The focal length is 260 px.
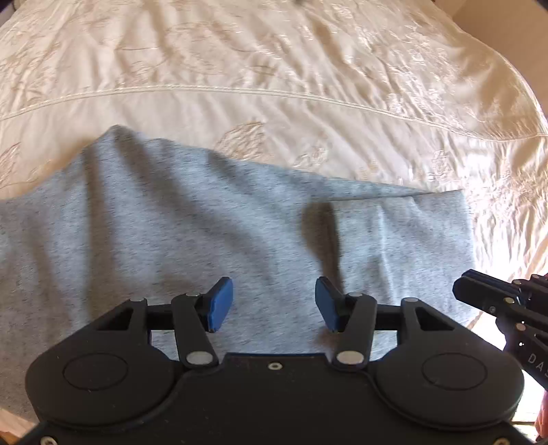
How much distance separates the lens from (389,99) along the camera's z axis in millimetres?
339

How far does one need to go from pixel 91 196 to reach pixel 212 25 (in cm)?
30.5

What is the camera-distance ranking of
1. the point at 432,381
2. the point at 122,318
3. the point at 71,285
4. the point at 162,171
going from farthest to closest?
the point at 162,171, the point at 71,285, the point at 122,318, the point at 432,381

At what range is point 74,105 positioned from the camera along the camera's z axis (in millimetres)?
189

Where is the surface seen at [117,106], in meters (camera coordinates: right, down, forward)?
(-0.166, -0.124, 0.206)

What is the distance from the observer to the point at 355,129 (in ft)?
0.968

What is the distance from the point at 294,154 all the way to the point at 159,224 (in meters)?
0.147

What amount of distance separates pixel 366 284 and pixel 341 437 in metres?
0.214

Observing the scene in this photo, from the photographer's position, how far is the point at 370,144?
0.969 feet

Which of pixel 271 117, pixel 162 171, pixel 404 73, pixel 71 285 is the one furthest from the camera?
pixel 404 73

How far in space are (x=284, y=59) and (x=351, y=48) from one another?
0.168m

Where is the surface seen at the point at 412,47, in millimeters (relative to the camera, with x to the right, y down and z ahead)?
(336, -442, 452)

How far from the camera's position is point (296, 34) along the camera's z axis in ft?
1.078

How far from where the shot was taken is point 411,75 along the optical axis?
0.399 metres

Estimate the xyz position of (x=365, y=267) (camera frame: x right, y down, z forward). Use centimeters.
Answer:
(8.7, 4.1, 23.8)

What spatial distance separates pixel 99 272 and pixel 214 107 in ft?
0.631

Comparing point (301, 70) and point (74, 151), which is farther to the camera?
point (301, 70)

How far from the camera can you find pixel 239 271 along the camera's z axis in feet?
0.659

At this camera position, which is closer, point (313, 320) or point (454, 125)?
point (313, 320)

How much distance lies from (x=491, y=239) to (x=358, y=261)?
0.326m

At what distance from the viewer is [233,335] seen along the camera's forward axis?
7.40 inches

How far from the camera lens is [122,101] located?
0.208 meters

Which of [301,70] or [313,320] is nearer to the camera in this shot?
[313,320]
